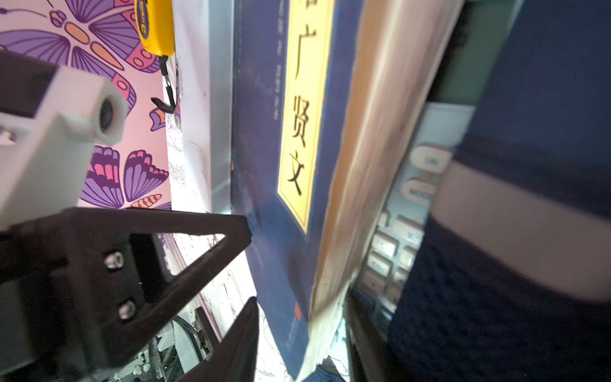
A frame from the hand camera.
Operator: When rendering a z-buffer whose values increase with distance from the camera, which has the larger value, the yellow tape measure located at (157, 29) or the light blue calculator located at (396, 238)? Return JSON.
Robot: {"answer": "the yellow tape measure"}
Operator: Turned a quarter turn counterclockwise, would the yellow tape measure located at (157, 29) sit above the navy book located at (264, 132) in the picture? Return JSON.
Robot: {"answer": "no"}
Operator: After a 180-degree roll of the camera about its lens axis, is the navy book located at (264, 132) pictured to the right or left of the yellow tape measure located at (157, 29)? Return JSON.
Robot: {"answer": "left"}
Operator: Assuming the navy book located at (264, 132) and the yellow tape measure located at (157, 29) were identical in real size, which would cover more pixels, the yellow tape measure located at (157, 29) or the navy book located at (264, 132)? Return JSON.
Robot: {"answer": "the navy book"}
